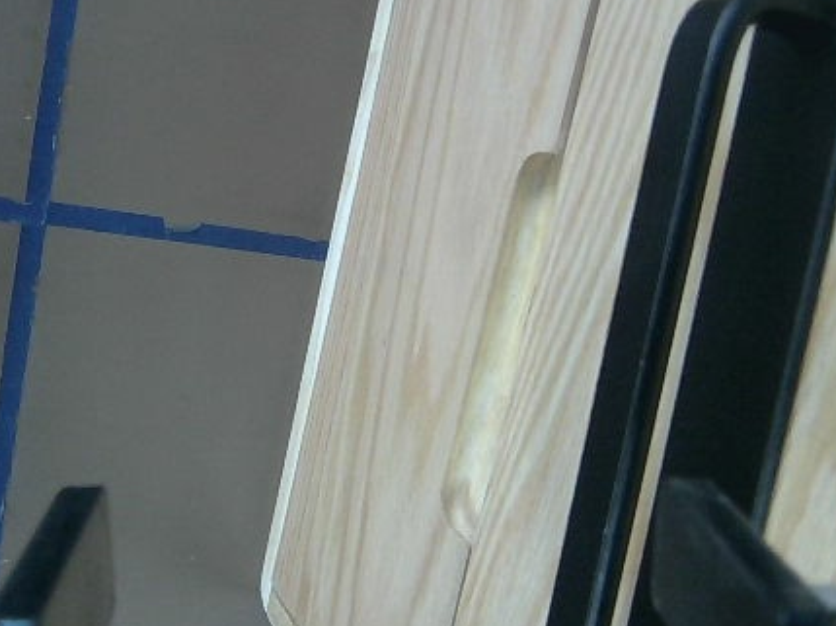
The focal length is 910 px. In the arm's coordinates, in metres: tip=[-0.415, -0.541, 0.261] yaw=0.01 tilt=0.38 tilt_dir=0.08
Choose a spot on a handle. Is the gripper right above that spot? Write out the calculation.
Handle: at (813, 10)
Spot straight below the gripper: (136, 284)
Offset right in the image ≈ 0.099 m
Offset up in the image ≈ 0.088 m
Image right, in the arm's axes = (cos(yaw), sin(yaw)) = (cos(0.01), sin(0.01)) = (1.000, 0.010)
Image up, in the arm's axes = (-sin(yaw), cos(yaw)) = (-0.010, 1.000)
Move = offset right × image right + offset up × image up = 0.099 × (1.000, 0.010) + 0.088 × (-0.010, 1.000) = (0.098, 0.089) m
Target = tip + move = (-0.415, -0.541) + (0.098, 0.089) = (-0.317, -0.452) m
Length of the move = √(0.098² + 0.089²) = 0.132 m
Lined up (within 0.02 m)? 0.132 ≥ 0.02, so no
